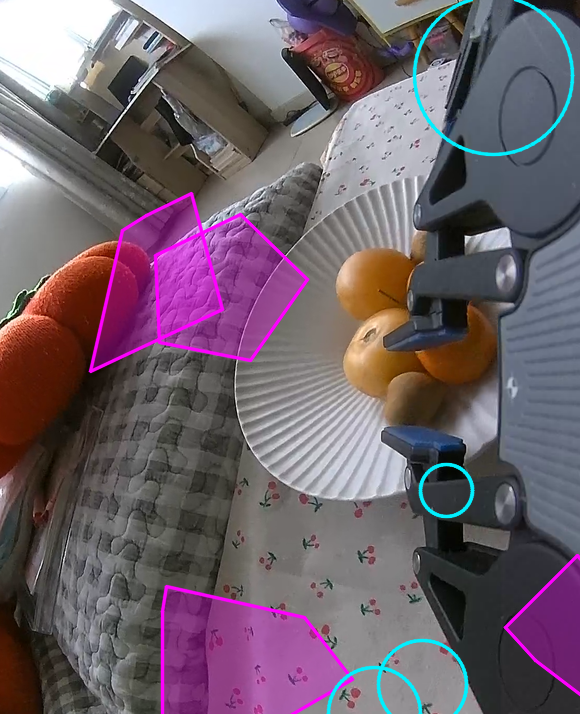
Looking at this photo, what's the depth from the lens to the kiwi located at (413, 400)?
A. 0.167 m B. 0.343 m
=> A
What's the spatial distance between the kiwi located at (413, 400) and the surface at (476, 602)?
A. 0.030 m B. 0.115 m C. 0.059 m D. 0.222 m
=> B
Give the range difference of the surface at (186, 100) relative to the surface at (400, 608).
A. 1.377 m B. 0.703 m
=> A
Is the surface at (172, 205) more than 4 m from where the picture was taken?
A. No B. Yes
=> A
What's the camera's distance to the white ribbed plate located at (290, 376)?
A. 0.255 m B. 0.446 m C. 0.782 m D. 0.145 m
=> A
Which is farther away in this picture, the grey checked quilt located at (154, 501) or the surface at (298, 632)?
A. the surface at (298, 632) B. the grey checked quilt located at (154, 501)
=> B
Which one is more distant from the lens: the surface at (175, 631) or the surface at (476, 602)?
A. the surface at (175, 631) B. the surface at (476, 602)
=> A
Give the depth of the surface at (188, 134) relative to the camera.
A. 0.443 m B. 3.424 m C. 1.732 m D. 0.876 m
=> C
